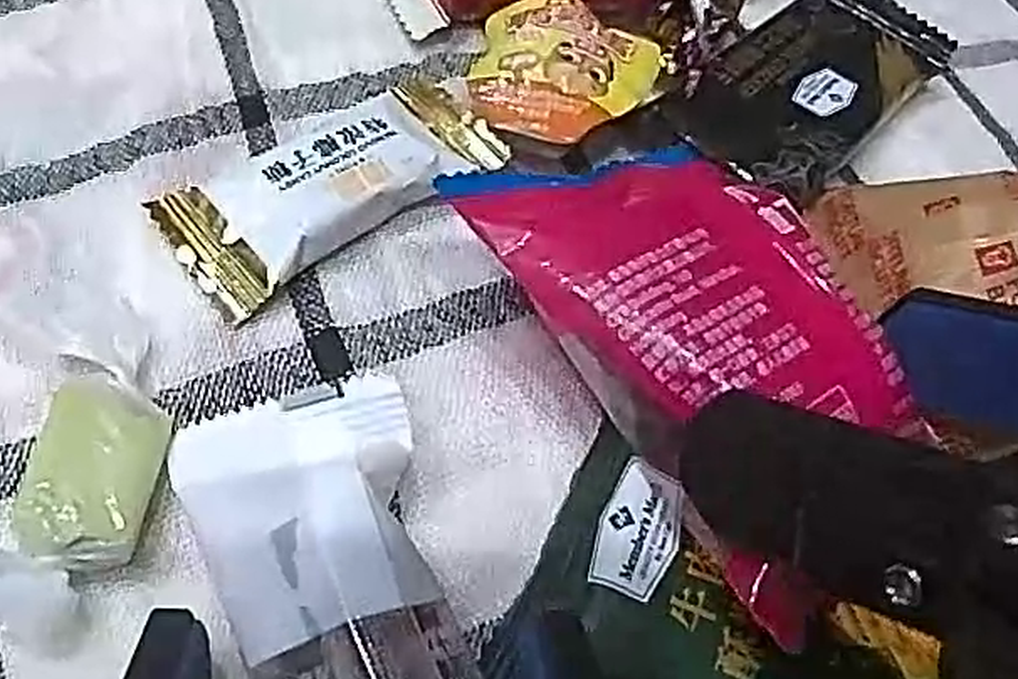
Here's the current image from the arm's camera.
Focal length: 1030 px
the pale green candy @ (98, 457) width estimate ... 2 cm
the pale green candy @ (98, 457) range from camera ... 14 cm
